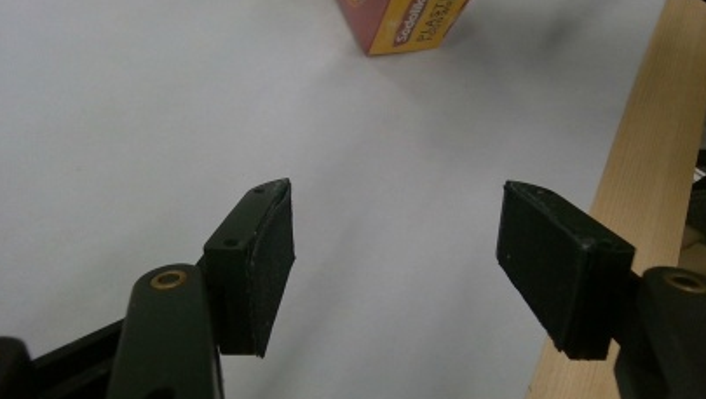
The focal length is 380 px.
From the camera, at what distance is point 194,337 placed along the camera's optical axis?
0.055 m

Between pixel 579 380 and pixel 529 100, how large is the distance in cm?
16.0

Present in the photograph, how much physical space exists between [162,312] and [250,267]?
0.016 metres

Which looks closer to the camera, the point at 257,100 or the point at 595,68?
the point at 257,100

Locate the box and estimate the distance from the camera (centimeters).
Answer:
(400, 20), 19.8 centimeters

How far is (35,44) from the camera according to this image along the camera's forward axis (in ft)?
0.595

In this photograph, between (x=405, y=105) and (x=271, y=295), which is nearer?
(x=271, y=295)

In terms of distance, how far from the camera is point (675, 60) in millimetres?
308

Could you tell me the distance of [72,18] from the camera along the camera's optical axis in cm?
19.1

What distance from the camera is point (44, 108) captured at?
0.558ft

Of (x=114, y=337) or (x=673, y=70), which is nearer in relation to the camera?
(x=114, y=337)

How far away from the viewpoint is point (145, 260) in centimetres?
15.4

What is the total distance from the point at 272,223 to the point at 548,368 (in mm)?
173

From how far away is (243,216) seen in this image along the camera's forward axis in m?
0.083

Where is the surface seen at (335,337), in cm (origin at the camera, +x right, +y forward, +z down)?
(-0.7, 15.7, 5.7)

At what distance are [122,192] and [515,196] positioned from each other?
15.5 cm

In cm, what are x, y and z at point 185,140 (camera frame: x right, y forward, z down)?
(-7.8, 17.7, -2.8)

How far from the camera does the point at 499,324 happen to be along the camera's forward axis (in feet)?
0.569
